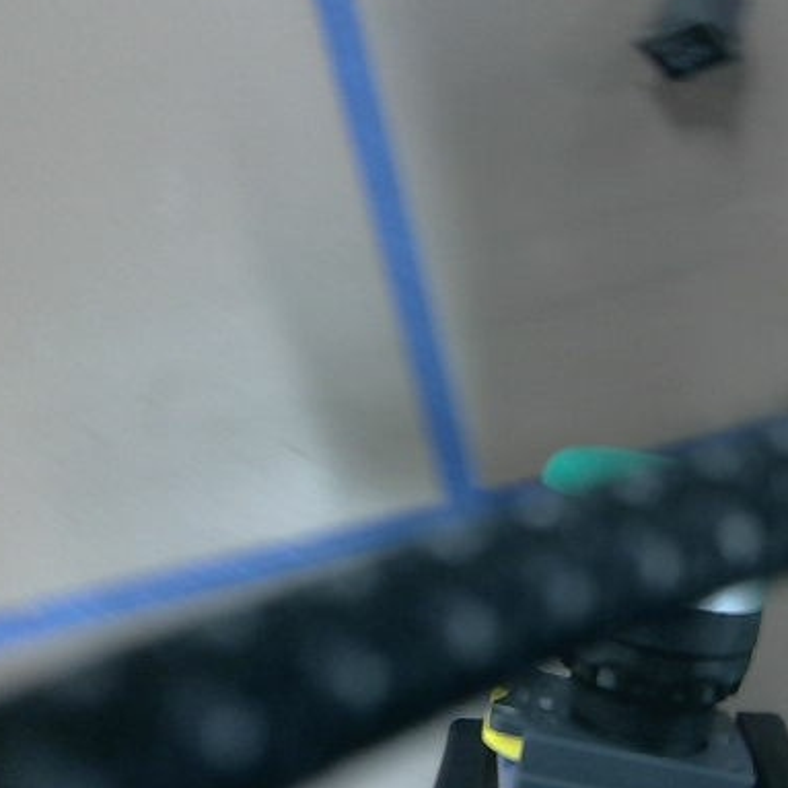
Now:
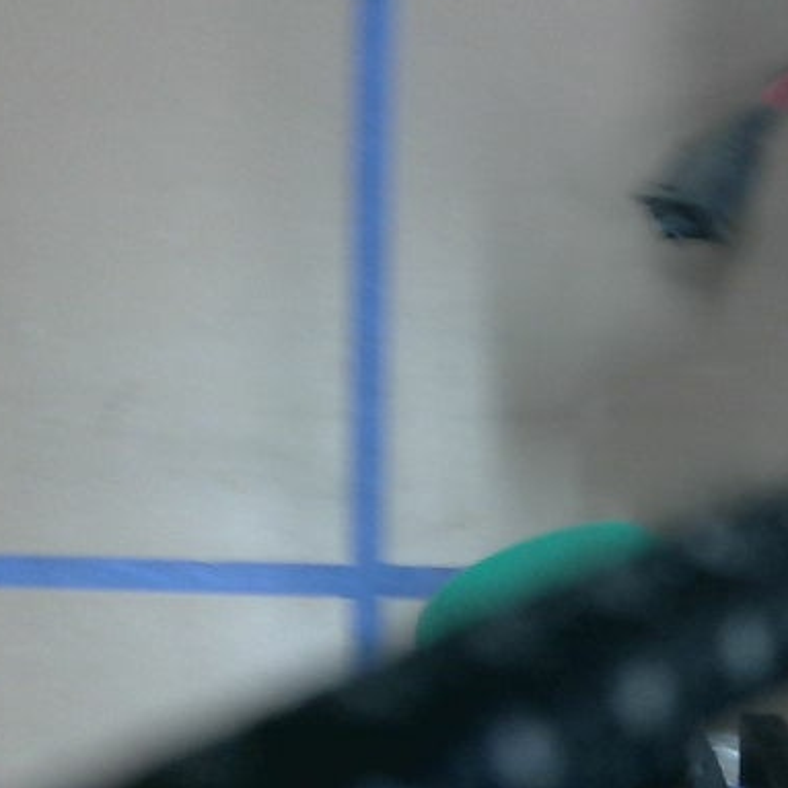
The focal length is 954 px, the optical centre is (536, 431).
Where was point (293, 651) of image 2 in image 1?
hidden
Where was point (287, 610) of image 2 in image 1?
hidden
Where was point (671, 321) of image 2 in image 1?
[695, 168]
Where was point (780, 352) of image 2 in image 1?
out of view
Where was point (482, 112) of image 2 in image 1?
[455, 5]
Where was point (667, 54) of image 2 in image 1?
out of view
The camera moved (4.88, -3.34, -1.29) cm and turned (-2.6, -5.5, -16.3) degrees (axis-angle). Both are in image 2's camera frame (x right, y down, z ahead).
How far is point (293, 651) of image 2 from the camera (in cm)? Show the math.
Same point in image 1: hidden, so can't triangulate
Depth by eye: about 27.5 cm
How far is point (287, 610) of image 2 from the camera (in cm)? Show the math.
Same point in image 1: hidden, so can't triangulate
Depth by eye: about 27.3 cm
